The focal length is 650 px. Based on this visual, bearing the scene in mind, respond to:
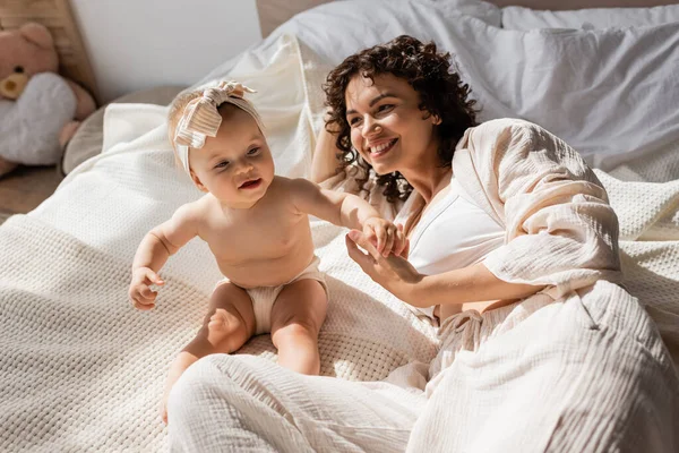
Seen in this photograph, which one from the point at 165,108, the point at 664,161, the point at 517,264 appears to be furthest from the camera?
the point at 165,108

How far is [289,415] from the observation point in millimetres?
927

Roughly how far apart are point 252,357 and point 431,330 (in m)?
0.45

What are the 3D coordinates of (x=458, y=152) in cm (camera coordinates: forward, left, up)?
(128, -24, 15)

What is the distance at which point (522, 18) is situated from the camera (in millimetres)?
1985

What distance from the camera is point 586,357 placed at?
2.76ft

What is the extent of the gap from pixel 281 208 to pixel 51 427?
56 centimetres

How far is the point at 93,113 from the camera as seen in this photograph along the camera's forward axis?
2.52 m

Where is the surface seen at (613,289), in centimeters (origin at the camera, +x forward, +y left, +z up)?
(95, -40, -9)

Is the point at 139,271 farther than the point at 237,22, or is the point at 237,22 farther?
the point at 237,22

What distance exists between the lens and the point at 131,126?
6.57 ft

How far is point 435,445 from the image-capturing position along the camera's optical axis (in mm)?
937

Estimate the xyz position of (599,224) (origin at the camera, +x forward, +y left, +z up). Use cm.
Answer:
(102, -41, 0)

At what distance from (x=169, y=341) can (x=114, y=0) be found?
5.67 feet

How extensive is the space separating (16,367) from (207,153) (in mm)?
525

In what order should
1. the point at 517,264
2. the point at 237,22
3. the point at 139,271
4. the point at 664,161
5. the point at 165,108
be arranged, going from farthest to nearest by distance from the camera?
the point at 237,22
the point at 165,108
the point at 664,161
the point at 139,271
the point at 517,264

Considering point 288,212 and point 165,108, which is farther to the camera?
point 165,108

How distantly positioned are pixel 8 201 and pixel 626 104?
2160mm

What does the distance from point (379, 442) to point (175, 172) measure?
1.09 metres

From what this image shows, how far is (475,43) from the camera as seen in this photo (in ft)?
6.07

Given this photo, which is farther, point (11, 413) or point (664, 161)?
point (664, 161)

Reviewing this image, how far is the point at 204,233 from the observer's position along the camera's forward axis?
1342 millimetres

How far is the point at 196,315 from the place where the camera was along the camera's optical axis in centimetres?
138
